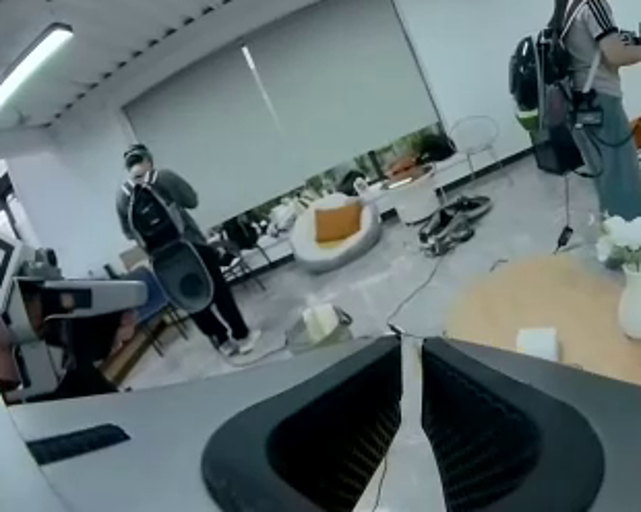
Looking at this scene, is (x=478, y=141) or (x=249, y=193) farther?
(x=249, y=193)

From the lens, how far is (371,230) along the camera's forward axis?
9.745 ft

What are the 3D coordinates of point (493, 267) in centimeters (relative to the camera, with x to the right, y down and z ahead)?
(104.4, 10.5, 174.2)

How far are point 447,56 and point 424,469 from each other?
3439 mm

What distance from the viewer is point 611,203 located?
38.49 inches

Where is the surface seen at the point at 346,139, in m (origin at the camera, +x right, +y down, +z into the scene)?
(0.251, -1.294, 3.339)

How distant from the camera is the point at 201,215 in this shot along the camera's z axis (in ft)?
12.616

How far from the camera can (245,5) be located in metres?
2.730

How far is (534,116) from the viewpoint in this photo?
999 mm

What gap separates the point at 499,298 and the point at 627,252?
500 mm

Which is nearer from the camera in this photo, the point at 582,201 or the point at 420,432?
the point at 420,432

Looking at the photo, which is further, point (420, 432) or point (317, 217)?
point (317, 217)

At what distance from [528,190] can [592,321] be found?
83.25 inches

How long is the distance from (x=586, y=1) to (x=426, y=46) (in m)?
2.370

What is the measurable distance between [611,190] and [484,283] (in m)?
0.754

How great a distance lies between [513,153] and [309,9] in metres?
2.886

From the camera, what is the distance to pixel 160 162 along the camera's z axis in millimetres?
3662

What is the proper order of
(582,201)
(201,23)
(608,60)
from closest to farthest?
(608,60) < (582,201) < (201,23)

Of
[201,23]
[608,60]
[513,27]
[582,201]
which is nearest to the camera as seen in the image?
[608,60]

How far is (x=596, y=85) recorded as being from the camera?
775 millimetres

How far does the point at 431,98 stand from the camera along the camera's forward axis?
9.949 feet

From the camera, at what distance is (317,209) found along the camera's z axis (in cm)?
331.7

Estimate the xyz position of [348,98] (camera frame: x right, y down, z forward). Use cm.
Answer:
(24.4, -172.2, 315.4)
